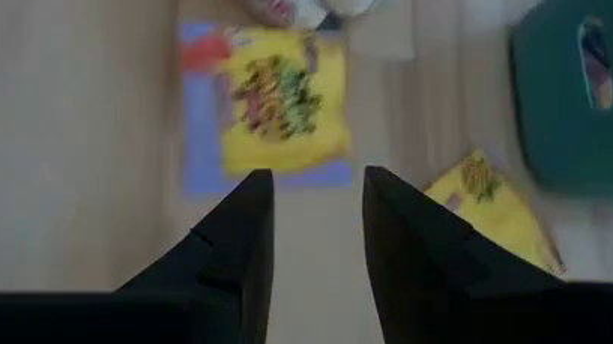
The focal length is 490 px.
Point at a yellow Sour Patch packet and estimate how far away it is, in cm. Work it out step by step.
Pixel: (283, 66)
Endpoints: (280, 31), (287, 172)
Apparent size = √((287 - 280)² + (172 - 31)²) = 141 px
Real size ≈ 6.7 cm
Distance = focal length × real size / apparent size = 490 × 6.7 / 141 = 23.3 cm
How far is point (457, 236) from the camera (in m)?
0.07
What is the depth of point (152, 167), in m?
0.21
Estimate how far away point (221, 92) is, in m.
0.22
